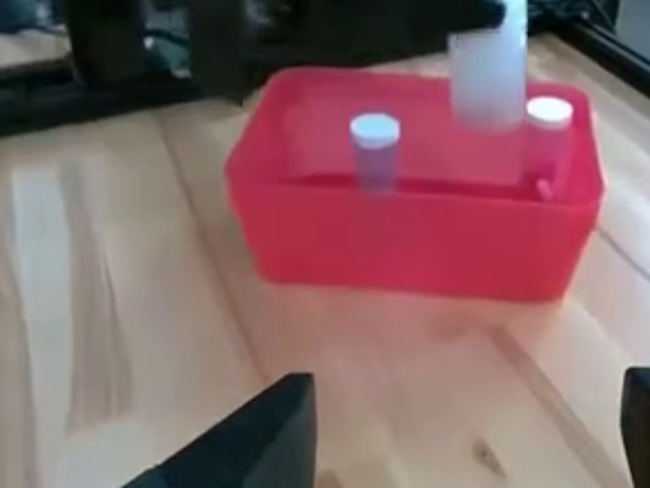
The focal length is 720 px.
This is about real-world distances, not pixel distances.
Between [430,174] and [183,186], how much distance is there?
0.156m

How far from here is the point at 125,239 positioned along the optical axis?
43.6 cm

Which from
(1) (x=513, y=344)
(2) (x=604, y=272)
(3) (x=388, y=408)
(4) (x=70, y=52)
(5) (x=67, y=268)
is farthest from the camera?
(4) (x=70, y=52)

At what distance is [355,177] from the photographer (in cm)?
44.5

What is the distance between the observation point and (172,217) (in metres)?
0.449

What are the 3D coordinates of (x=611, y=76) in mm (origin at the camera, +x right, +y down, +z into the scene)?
(229, -134, 565)

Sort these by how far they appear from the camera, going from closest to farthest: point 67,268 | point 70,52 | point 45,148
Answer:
point 67,268
point 45,148
point 70,52

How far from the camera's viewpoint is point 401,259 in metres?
0.366

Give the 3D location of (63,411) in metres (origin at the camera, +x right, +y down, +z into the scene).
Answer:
(-0.115, 0.075, 0.337)

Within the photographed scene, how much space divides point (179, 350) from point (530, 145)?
0.226m

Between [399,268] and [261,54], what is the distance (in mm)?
150

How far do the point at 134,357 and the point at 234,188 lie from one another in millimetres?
94

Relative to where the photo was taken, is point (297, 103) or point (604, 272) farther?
point (297, 103)

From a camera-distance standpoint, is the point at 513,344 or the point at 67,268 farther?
the point at 67,268

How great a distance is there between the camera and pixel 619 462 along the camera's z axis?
0.948 feet

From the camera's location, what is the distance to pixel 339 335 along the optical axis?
14.27 inches

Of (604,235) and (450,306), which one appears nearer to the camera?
(450,306)

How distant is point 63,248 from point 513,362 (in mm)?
259

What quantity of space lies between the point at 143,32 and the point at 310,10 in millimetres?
304

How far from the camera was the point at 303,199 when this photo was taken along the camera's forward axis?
35.3cm

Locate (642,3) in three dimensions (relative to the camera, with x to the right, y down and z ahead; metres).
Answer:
(1.289, -0.979, 2.862)

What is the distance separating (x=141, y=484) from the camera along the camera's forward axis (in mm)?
74

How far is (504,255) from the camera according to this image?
0.351m
